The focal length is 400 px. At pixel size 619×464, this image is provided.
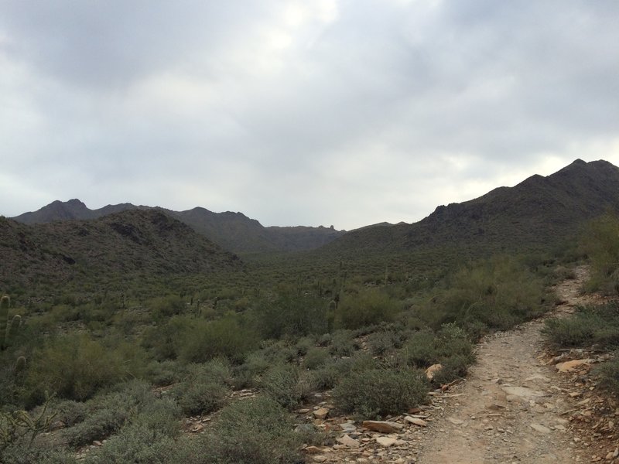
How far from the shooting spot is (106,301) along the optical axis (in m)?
29.5

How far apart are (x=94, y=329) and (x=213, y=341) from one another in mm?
13358

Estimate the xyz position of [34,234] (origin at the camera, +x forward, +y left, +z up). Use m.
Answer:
(45.31, 31.08, -0.31)

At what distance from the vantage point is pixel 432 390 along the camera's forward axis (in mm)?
6965

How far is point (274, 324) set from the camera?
49.9 feet

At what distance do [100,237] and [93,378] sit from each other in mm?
47915

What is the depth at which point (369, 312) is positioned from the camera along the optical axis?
583 inches

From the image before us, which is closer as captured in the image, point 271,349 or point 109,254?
point 271,349

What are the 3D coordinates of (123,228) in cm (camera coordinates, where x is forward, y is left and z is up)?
(5747, 2666, 50)

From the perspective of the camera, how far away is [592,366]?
22.2ft

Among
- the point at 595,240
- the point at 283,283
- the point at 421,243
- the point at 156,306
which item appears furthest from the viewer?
the point at 421,243

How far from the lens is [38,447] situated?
5777 mm

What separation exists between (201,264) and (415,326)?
4942cm

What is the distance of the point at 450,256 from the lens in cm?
4269

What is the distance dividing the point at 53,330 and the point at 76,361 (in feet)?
44.0

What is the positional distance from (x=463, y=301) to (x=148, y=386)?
9345 millimetres

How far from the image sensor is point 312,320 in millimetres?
15148

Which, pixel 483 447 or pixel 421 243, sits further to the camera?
pixel 421 243

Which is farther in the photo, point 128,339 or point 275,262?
point 275,262

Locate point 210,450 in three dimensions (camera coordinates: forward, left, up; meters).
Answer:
(4.63, 1.14, -2.52)

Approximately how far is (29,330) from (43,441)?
8953 millimetres

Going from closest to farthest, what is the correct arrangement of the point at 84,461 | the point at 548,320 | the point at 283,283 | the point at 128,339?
the point at 84,461 → the point at 548,320 → the point at 128,339 → the point at 283,283

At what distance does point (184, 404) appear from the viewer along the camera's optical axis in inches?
298
